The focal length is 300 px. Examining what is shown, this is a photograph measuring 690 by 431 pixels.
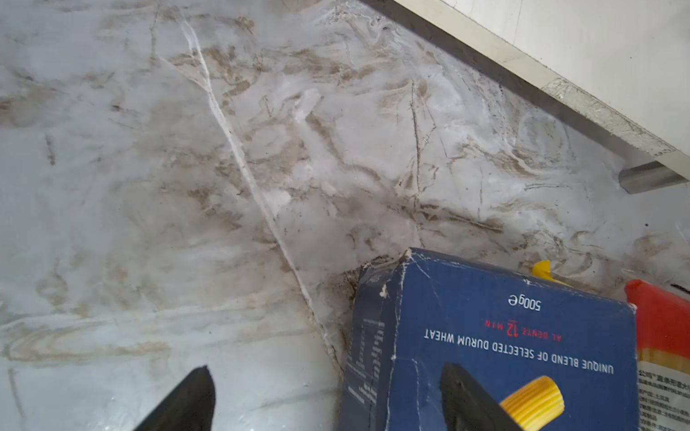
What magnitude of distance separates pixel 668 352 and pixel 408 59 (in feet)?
0.92

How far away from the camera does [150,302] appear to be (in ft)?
0.56

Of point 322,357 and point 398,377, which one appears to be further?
point 322,357

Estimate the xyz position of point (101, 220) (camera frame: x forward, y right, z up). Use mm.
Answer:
(170, -142, -3)

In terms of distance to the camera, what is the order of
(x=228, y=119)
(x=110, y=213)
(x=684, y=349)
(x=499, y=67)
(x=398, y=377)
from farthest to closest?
(x=499, y=67) → (x=684, y=349) → (x=228, y=119) → (x=110, y=213) → (x=398, y=377)

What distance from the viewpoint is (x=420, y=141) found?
0.25 m

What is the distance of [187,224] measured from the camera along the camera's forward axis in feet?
0.60

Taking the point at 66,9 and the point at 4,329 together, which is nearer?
the point at 4,329

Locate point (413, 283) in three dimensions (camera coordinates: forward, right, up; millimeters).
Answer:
(148, 32, -31)

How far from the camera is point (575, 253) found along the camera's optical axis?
0.929 feet

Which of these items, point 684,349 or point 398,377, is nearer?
point 398,377

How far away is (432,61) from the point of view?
27.0 cm

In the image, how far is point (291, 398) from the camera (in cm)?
18.6

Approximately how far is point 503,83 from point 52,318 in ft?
1.23

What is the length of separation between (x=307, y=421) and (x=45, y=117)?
0.23 meters

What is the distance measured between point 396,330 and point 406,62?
21.0 centimetres

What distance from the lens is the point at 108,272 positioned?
166 mm

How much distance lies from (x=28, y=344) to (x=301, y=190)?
167mm

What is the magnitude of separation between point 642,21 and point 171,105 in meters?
0.37

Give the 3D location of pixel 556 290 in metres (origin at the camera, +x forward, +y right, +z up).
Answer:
(0.167, 0.111, -0.037)

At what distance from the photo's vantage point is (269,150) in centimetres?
20.9

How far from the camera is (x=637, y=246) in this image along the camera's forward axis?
311mm

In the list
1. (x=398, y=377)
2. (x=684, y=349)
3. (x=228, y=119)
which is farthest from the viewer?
(x=684, y=349)
